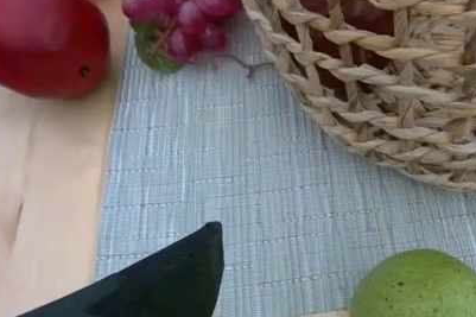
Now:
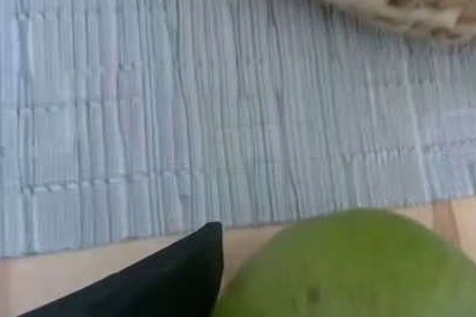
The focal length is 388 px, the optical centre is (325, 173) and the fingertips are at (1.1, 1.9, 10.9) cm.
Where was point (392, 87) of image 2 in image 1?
[456, 218]
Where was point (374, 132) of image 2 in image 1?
[448, 247]
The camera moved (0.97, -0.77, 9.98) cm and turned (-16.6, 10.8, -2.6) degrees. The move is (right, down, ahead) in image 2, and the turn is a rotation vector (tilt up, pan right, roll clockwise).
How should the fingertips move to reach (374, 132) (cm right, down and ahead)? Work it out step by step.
In image 1: (448, 247)
Lens distortion: small
Corrected for the turn = (448, 247) rotated by (16.6, -10.8, 2.6) degrees = (369, 136)
Parallax in x = 369 − 374 = -5 px, too small to triangulate
Depth ≈ 13.3 cm
Right of the camera = (x − centre x) × depth ÷ focal length = (374 − 325) × 13.3 ÷ 388 = 1.7 cm
Down from the camera = (y − centre y) × depth ÷ focal length = (132 − 173) × 13.3 ÷ 388 = -1.4 cm
From the fingertips = (right, down, depth) − fingertips = (1.7, -1.4, 13.3) − (1.1, 1.9, 10.9) = (0.6, -3.3, 2.4) cm
Between the fingers? no
